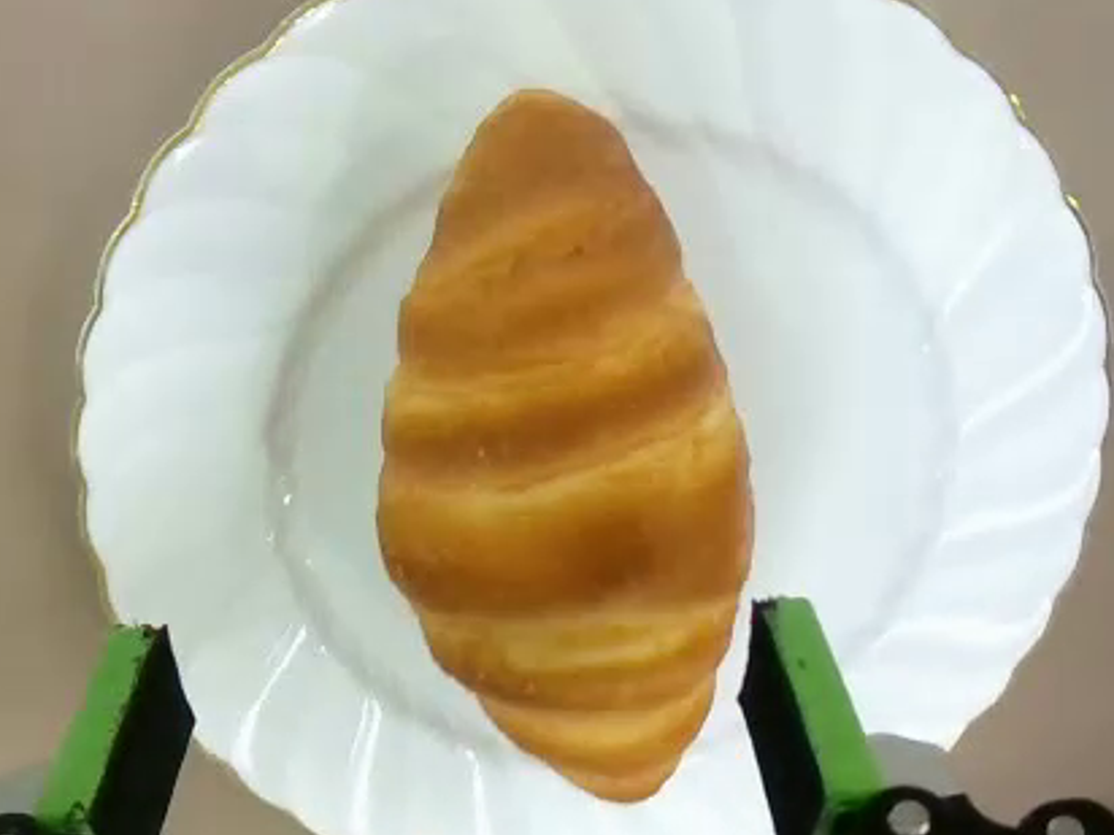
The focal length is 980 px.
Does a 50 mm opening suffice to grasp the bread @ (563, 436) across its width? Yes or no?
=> no
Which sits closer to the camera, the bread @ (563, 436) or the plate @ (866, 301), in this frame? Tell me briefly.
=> Going with the bread.
